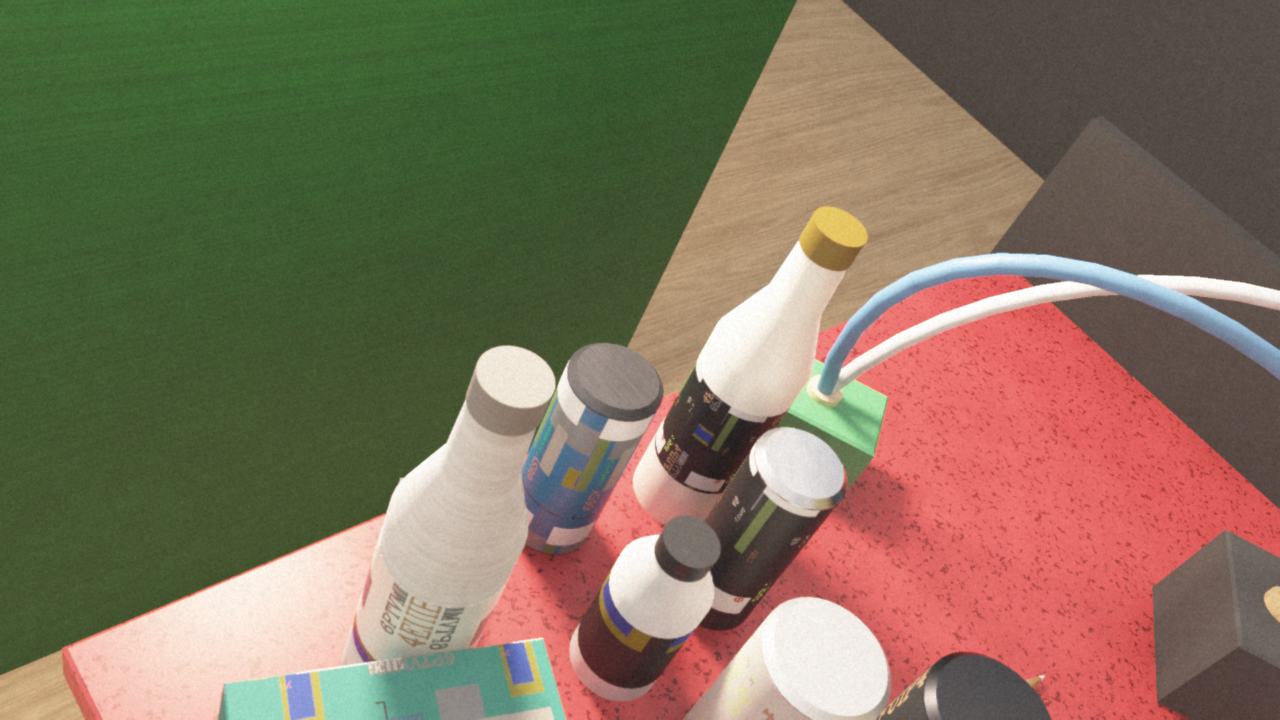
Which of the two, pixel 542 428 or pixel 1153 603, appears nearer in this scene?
pixel 542 428

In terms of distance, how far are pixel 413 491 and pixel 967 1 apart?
2750 mm

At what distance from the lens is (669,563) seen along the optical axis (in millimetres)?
515

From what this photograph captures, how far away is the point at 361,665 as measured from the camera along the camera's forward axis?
465 mm

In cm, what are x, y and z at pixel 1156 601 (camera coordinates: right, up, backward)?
(37.2, -17.4, -77.5)

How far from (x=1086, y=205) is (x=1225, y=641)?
428 millimetres

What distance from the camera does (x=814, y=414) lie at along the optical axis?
0.70 metres

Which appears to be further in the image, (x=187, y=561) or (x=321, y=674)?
(x=187, y=561)

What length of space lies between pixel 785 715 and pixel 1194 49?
243.6 cm

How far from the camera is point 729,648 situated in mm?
630

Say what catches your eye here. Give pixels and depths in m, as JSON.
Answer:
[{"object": "bottle", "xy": [646, 609], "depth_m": 0.526}]

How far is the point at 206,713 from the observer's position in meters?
0.51

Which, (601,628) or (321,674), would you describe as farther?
(601,628)

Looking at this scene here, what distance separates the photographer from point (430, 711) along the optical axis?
46.1 centimetres

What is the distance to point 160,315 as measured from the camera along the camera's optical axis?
901 millimetres

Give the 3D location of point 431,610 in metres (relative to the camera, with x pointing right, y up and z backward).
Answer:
(-0.089, -0.106, -0.457)

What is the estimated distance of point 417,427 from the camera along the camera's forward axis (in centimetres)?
131.7

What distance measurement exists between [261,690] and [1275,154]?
8.299 ft
